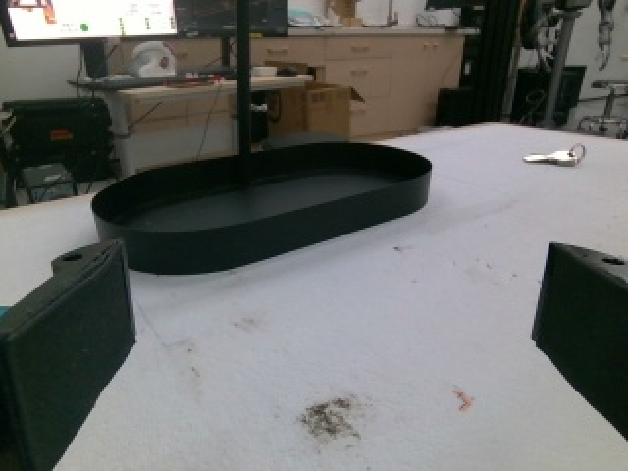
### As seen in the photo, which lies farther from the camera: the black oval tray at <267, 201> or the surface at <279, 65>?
the surface at <279, 65>

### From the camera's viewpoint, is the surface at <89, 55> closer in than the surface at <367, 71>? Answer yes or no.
yes

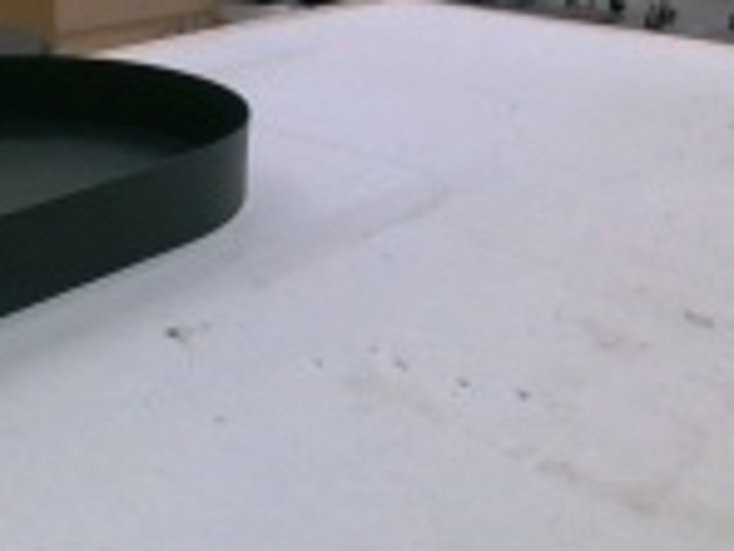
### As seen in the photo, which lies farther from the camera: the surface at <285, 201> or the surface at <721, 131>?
the surface at <721, 131>

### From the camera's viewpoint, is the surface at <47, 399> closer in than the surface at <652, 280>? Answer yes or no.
yes

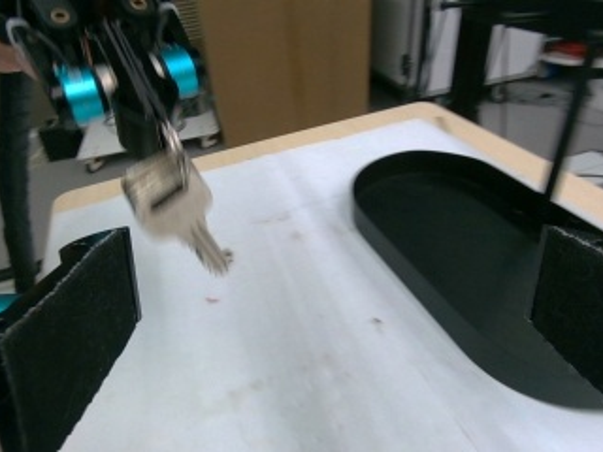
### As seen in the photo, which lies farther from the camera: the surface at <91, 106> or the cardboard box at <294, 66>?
the cardboard box at <294, 66>

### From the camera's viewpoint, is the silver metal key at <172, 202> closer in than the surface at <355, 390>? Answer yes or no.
yes

